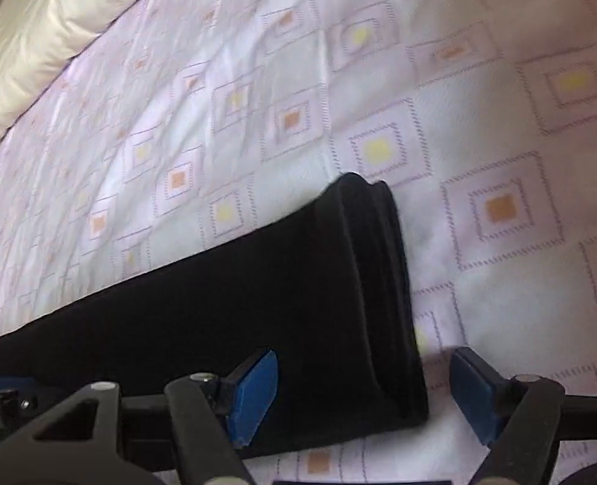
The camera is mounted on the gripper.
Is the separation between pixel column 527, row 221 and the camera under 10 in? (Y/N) Y.
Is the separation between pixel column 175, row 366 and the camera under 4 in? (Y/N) N.
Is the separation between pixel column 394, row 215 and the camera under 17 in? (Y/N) Y.
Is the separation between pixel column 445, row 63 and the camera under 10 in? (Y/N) Y.
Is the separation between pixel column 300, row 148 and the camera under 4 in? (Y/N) N.
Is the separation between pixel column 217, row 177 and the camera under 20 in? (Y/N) Y.
